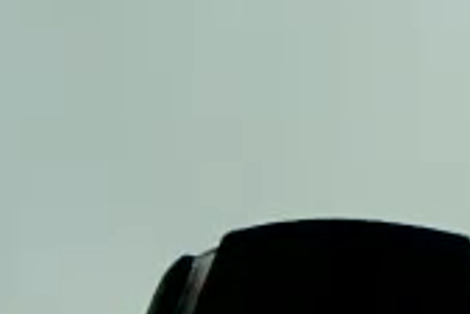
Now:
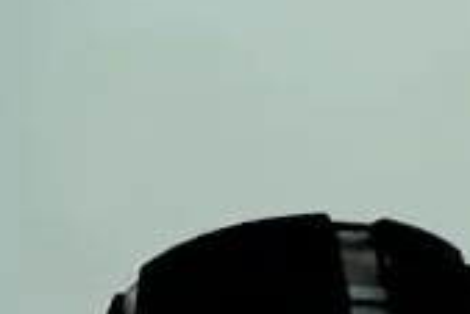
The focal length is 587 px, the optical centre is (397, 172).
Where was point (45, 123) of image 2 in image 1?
[173, 22]
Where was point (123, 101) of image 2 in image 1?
[261, 24]
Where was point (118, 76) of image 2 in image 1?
out of view
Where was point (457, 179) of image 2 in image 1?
out of view
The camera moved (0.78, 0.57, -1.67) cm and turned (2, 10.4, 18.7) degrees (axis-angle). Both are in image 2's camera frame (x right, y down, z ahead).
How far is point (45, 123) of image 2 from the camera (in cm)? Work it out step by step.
Same point in image 1: (173, 22)
Lens distortion: too large to triangulate
Depth by eye ≈ 21.5 cm
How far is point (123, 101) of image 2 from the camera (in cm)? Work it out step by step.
Same point in image 1: (261, 24)
Lens distortion: too large to triangulate
Depth by eye ≈ 23.4 cm
